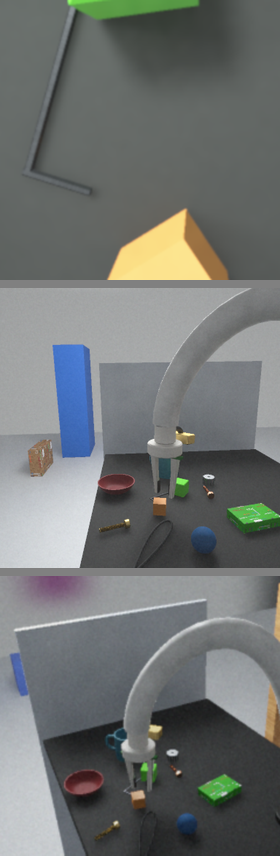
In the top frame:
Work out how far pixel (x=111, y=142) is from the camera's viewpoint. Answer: 6.8 in
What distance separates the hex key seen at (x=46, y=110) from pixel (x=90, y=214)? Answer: 1.8 in
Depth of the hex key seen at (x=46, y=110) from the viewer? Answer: 6.8 in
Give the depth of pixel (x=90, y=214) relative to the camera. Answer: 7.1 in
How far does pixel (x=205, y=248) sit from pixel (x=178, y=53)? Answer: 3.0 in
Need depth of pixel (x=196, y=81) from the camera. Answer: 6.5 in
